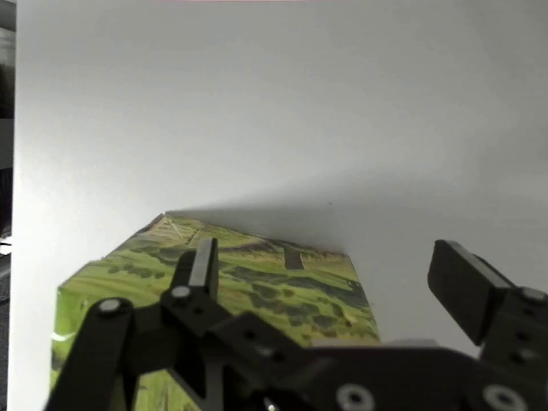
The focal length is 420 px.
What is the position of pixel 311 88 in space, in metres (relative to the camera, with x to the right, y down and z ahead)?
(0.023, -0.071, 0.255)

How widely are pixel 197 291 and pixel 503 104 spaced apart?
224mm

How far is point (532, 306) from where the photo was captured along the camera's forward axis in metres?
0.114

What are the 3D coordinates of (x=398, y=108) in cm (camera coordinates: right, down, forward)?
(7.4, -5.8, 25.6)

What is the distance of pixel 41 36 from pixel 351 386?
0.915 feet

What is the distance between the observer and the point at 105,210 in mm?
280

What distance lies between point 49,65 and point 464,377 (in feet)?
0.925

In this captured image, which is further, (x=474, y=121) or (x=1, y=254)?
(x=1, y=254)

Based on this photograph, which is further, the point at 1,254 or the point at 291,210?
the point at 1,254

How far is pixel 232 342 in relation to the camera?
89mm

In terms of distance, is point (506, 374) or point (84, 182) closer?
point (506, 374)

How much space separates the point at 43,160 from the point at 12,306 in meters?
0.118

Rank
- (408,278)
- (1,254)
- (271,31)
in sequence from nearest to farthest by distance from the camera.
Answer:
(271,31), (408,278), (1,254)

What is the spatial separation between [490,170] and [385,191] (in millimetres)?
63

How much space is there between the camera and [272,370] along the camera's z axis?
3.21 inches

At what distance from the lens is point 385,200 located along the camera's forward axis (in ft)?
0.881

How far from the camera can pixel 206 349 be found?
0.317ft

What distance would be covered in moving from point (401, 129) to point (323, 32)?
7.4 centimetres

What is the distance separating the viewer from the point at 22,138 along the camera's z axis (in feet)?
0.893

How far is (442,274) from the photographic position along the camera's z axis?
159mm

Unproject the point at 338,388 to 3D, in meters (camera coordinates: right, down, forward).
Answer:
(0.011, 0.033, 0.075)

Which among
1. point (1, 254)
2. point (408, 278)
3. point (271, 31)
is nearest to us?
point (271, 31)

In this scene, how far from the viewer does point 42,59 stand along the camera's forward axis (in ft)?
0.853
